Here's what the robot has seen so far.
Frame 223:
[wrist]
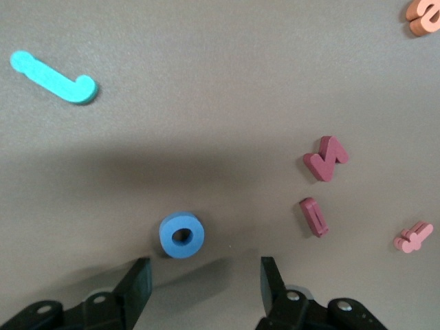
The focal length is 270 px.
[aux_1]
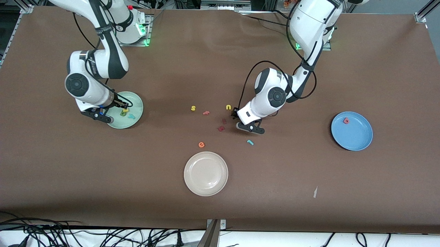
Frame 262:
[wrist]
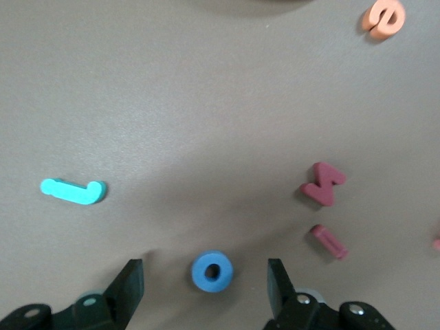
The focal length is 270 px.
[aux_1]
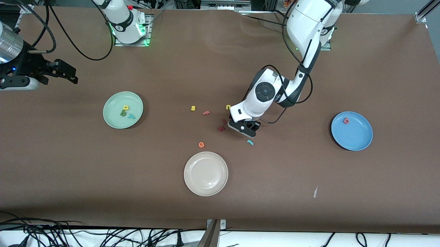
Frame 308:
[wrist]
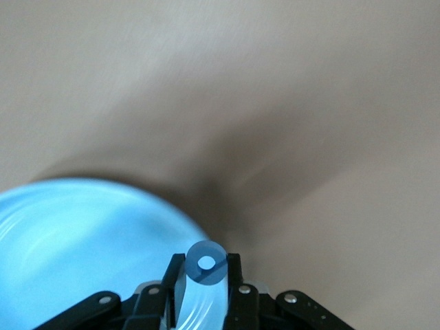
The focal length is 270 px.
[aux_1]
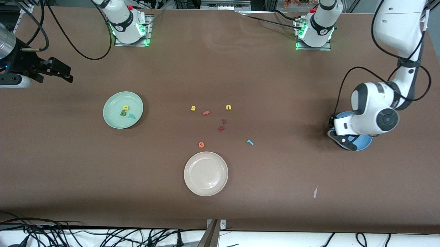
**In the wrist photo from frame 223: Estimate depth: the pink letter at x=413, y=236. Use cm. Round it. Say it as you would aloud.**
twenty-one centimetres

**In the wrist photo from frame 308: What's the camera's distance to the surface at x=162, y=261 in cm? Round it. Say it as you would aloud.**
twenty centimetres

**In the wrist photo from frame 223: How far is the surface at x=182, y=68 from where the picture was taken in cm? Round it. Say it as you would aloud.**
fourteen centimetres

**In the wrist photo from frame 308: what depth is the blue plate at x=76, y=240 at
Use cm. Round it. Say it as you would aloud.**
nineteen centimetres

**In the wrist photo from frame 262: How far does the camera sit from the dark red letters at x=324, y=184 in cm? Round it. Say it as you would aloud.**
eighteen centimetres

